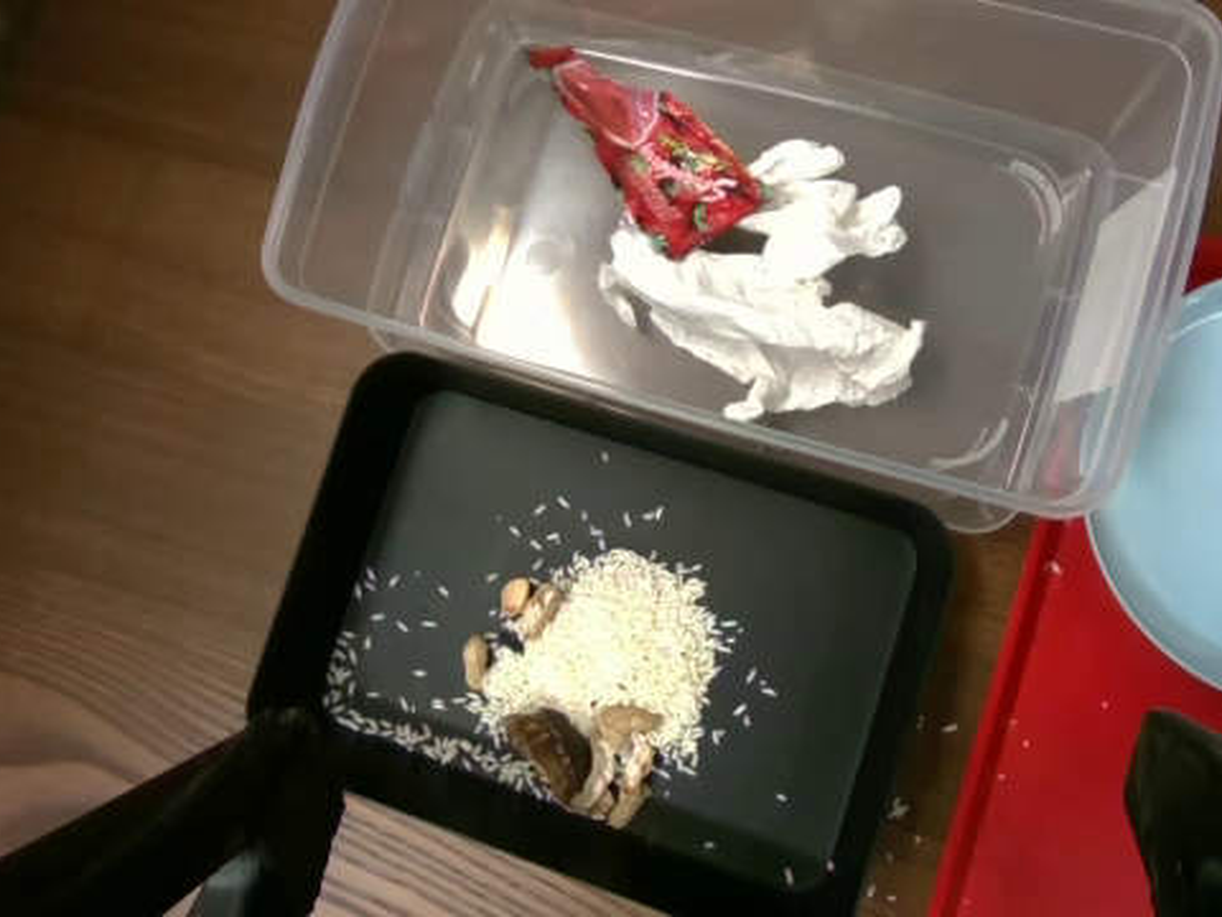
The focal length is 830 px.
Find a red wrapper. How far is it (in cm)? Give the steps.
Location: (686, 182)
Opposite edges: (602, 163), (678, 102)
Apparent span = sqrt((678 - 602)^2 + (163 - 102)^2) = 97 px
Real span: about 4.5 cm
Distance from the camera = focal length * real span / apparent span = 830 * 4.5 / 97 = 38.5 cm
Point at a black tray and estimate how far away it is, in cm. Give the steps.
Location: (821, 556)
Opposite edges: (296, 558), (899, 739)
Apparent span = sqrt((899 - 296)^2 + (739 - 558)^2) = 630 px
Real span: about 27.2 cm
Distance from the camera = focal length * real span / apparent span = 830 * 27.2 / 630 = 35.8 cm
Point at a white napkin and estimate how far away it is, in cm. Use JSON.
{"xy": [821, 355], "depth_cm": 35.0}
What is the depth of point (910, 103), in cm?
38.6
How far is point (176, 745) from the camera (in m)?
0.40
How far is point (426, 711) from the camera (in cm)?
38.1
